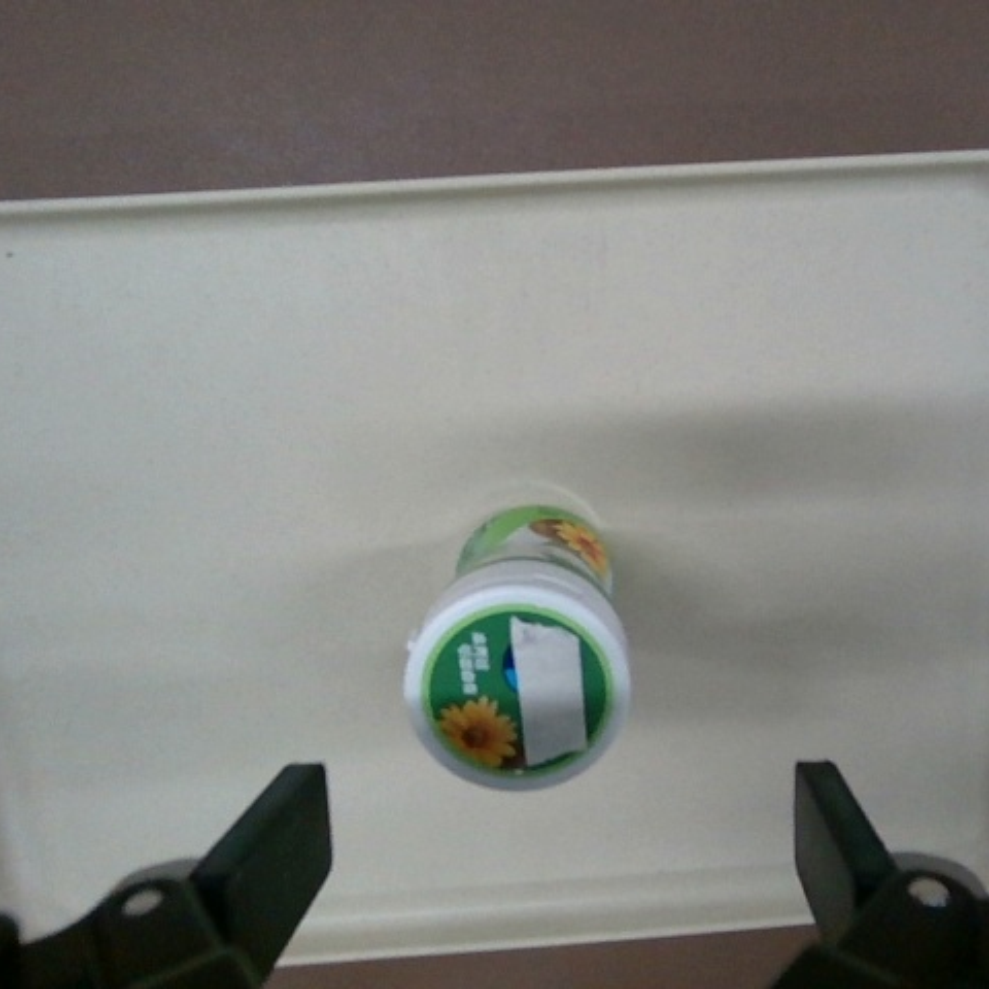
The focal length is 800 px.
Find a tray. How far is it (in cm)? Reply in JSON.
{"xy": [194, 369], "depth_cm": 24.9}
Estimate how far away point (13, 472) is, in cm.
25.3
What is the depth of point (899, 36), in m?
0.24
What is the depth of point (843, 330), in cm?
25.5
